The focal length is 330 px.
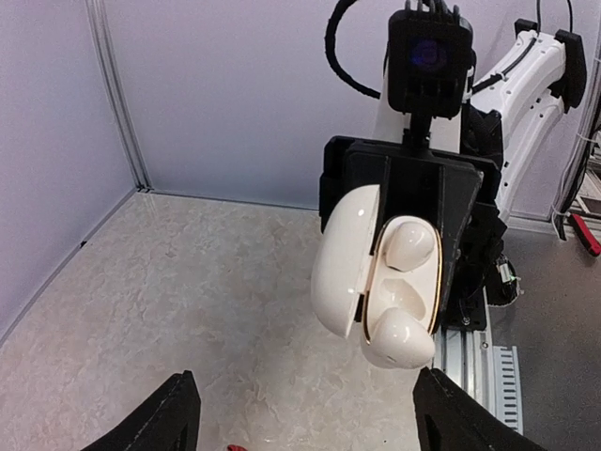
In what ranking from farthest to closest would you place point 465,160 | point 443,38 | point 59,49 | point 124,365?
1. point 59,49
2. point 124,365
3. point 465,160
4. point 443,38

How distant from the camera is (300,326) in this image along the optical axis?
45.6cm

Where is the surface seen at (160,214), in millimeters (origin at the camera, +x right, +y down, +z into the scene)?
(-313, -25, 691)

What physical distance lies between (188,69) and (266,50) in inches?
7.12

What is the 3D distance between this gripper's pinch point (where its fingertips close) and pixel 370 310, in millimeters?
33

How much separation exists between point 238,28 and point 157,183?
48.0 centimetres

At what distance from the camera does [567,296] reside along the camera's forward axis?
1.423ft

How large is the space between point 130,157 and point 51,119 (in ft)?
0.880

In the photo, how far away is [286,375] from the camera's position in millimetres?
397

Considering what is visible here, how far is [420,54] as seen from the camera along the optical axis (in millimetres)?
119

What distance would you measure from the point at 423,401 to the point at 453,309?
16.01 inches

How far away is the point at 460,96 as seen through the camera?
0.421ft

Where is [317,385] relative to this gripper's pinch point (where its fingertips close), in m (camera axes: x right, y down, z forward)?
(0.019, 0.149, 0.289)

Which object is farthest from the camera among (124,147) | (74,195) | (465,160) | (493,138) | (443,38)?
(124,147)

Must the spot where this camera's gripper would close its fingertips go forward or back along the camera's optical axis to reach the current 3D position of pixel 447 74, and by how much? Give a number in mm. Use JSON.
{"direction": "forward", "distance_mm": 28}

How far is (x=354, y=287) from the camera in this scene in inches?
3.45

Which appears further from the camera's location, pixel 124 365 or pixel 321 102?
pixel 321 102

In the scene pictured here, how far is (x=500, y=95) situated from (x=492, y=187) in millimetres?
167

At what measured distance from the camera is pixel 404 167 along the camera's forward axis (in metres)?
0.153

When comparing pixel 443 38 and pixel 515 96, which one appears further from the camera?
pixel 515 96

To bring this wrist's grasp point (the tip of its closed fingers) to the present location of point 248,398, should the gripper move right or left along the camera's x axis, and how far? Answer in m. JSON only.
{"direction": "left", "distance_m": 0.067}

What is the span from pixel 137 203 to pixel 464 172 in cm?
76.0

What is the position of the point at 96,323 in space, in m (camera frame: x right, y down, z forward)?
(-0.341, 0.162, 0.463)

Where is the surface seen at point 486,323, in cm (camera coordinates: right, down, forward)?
(27.0, 14.2, 41.8)

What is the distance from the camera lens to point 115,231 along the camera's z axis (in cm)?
65.5

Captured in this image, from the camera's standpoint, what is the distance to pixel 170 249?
0.600 metres
